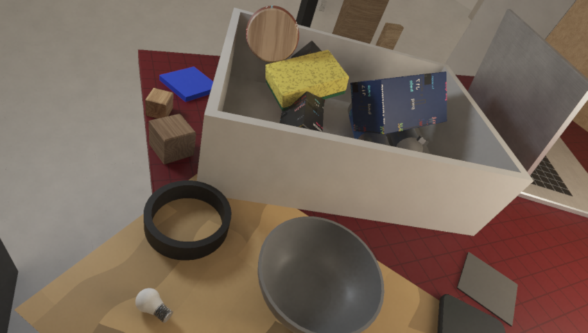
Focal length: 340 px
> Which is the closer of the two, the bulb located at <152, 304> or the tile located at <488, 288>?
the bulb
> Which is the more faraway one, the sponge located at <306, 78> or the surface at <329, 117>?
the surface at <329, 117>
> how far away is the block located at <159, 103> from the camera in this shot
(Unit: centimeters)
47.8 centimetres
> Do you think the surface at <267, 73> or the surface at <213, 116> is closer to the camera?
the surface at <213, 116>
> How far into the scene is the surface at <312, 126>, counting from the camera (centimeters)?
42.2 centimetres
